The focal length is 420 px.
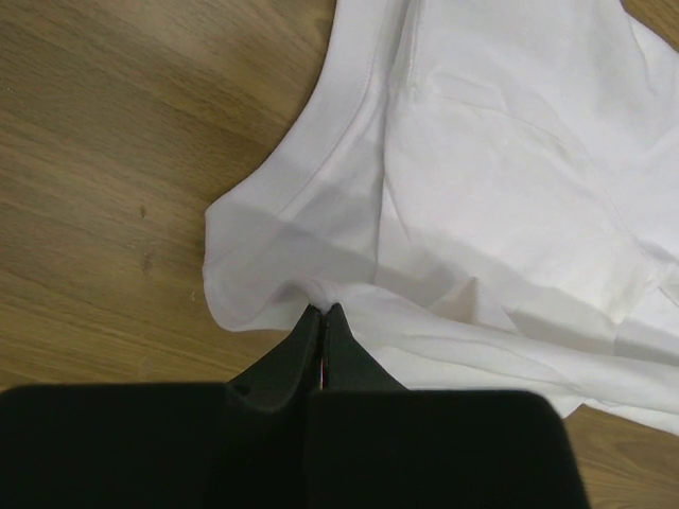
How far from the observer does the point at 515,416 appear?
32 mm

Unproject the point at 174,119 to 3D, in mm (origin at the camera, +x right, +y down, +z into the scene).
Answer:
(-71, -59, 174)

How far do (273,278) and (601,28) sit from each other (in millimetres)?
199

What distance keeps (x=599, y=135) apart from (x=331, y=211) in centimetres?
15.3

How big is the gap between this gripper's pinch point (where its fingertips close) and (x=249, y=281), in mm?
74

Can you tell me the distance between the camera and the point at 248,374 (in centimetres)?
8.5

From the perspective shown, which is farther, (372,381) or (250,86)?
(250,86)

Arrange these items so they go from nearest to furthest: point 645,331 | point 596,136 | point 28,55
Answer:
point 28,55 < point 596,136 < point 645,331

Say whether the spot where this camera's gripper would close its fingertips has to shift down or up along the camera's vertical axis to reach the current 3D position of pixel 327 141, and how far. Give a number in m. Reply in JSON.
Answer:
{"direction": "up", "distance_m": 0.073}

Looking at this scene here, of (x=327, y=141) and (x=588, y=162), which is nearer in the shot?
(x=327, y=141)

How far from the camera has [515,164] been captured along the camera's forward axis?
0.714 feet

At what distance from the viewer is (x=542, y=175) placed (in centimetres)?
22.4

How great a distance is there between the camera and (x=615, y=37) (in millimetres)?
198

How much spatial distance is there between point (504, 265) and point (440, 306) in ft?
0.148

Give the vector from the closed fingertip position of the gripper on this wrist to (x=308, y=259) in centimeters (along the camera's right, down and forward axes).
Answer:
(-1.1, -1.9, 6.4)

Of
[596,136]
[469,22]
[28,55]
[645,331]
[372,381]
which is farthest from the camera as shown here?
[645,331]

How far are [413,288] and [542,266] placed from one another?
0.279ft

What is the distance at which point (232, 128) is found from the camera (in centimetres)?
18.1

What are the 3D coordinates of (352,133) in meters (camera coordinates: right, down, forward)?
(0.005, -0.058, 0.191)

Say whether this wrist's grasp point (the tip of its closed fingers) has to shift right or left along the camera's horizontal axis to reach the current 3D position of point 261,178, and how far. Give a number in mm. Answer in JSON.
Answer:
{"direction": "left", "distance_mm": 31}

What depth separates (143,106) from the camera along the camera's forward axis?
6.65 inches

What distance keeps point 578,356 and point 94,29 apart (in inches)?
12.82

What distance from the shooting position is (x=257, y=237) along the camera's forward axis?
199mm

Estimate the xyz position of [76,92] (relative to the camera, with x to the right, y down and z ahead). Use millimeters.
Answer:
(-104, -66, 161)

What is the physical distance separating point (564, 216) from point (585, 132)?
4.8cm

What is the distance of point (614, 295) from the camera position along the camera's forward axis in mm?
275

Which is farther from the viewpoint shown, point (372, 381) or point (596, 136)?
point (596, 136)
